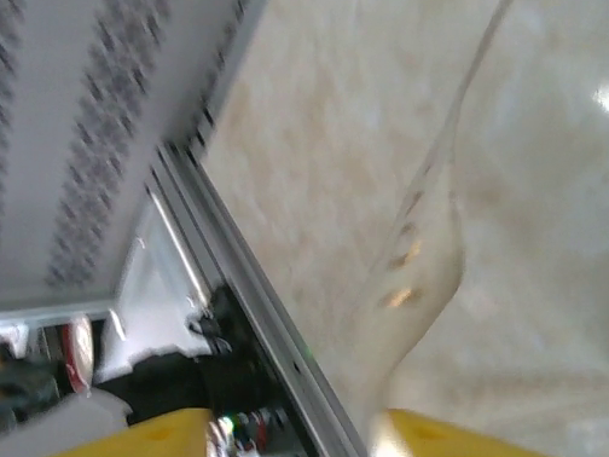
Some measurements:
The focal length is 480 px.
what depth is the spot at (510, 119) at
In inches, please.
10.4
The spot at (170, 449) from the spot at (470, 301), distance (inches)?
9.6
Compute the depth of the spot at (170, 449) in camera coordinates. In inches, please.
2.8
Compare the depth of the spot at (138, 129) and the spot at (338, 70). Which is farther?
spot at (138, 129)
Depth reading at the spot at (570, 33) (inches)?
9.5
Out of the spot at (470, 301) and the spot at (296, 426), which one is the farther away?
spot at (296, 426)
